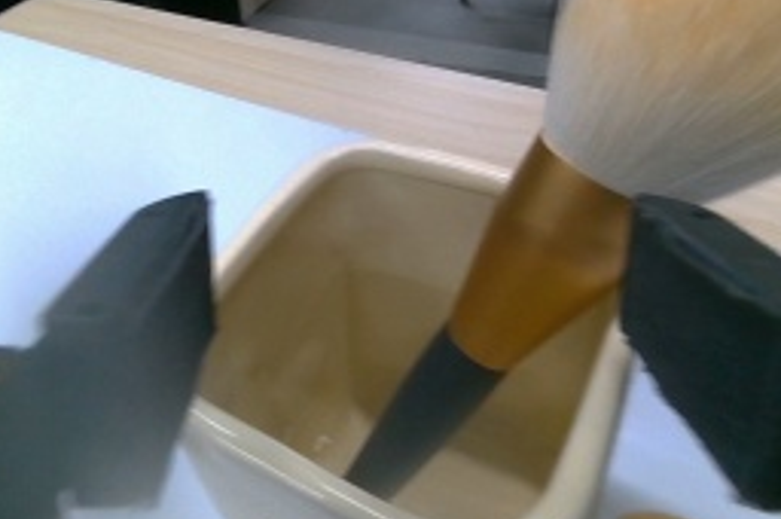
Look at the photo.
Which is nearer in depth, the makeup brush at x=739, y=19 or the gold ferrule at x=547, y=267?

The makeup brush is closer to the camera.

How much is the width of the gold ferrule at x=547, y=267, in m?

0.025 m wide.

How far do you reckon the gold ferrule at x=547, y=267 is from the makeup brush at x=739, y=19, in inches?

2.0 in or so.

